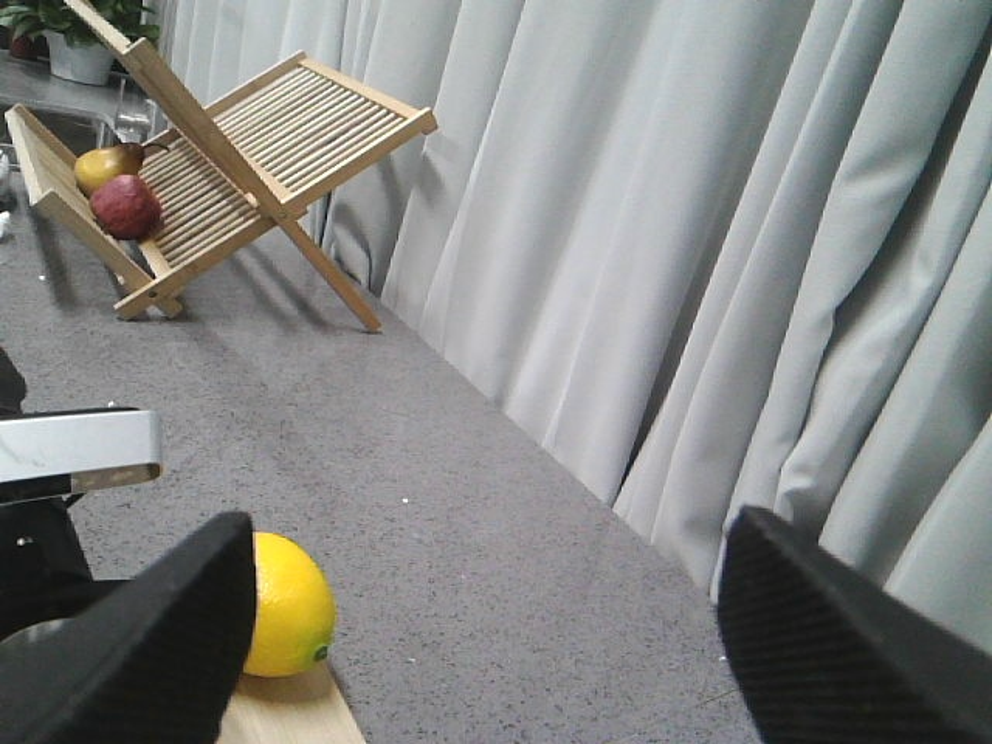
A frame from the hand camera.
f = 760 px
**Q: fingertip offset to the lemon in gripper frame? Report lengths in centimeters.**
Left: 9.8cm, down: 17.9cm, forward: 21.1cm.

